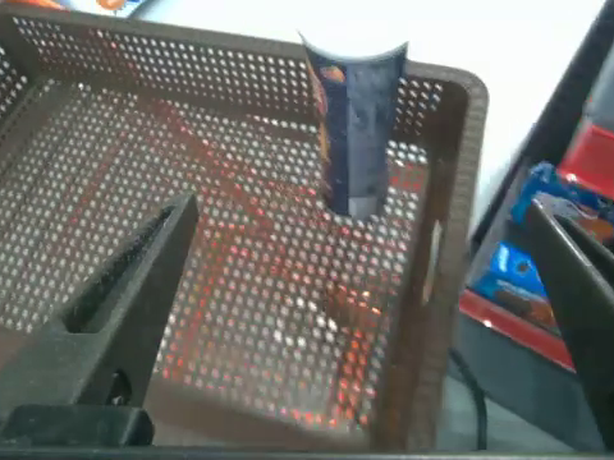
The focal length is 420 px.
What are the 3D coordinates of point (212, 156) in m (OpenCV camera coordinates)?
(-0.101, -0.079, 0.458)

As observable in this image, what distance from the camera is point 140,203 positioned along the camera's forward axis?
43.0 cm

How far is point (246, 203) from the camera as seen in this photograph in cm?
43.2

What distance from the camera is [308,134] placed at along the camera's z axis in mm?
456

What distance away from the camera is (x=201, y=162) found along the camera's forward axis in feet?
1.491

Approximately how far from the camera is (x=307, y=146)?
0.451m

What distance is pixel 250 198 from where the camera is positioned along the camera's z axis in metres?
0.433

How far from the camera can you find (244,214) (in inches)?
16.78

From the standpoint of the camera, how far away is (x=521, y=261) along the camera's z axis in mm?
576

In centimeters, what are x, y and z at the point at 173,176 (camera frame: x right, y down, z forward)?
(-14.0, -5.6, 44.6)
